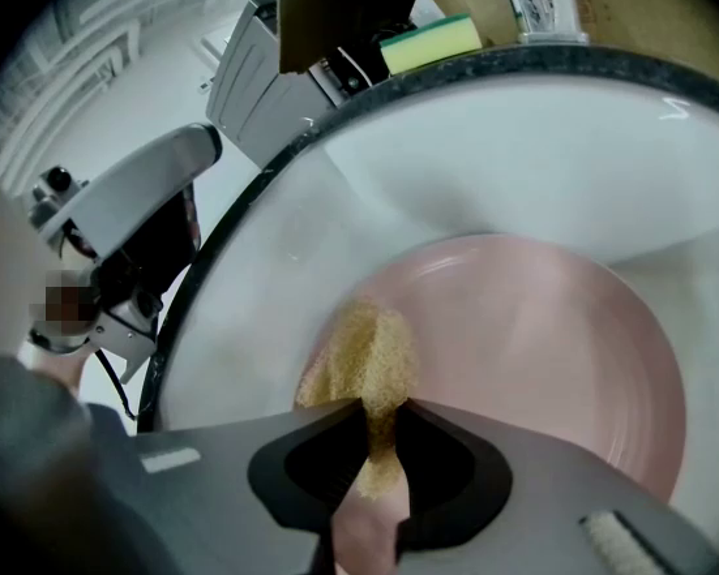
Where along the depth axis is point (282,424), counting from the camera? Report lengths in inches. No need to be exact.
3 inches
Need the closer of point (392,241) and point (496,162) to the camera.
Point (496,162)
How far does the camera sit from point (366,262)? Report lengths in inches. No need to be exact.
8 inches
